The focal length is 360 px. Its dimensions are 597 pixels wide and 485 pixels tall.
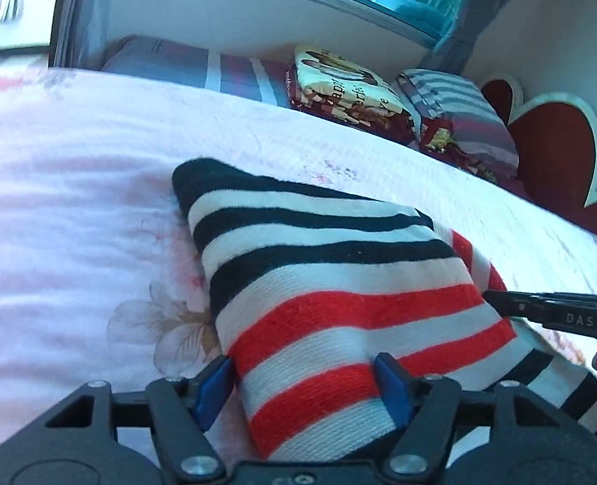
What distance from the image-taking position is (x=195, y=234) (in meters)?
0.198

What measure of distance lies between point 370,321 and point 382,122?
118.7 centimetres

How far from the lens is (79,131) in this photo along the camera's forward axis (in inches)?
10.46

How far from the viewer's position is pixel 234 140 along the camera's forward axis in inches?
13.34

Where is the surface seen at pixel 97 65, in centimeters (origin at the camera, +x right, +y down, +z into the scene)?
(-88.8, -81.0, 123.8)

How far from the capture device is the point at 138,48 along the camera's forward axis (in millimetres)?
1222

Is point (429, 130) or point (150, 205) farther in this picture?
point (429, 130)

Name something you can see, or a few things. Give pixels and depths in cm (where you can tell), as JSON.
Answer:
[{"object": "red heart-shaped headboard", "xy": [556, 147], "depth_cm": 131.7}, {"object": "pink flowered bedsheet", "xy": [53, 204], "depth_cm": 19.8}, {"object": "striped sweater", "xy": [338, 299]}, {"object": "grey striped blanket", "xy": [461, 109], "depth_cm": 132.7}, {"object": "printed blanket", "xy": [352, 92], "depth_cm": 115.0}]

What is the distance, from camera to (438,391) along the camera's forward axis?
0.087 m

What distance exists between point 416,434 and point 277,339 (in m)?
0.080

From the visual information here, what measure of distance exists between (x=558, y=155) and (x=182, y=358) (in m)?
1.797

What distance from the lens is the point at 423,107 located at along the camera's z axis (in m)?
1.413

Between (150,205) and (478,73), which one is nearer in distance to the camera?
(150,205)

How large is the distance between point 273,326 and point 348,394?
0.140 feet

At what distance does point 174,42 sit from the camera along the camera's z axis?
138.6 cm

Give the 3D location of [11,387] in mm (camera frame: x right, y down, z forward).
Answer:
(-133, 61, 110)

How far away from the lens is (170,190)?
25.0 centimetres

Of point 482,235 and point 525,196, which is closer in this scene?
point 482,235
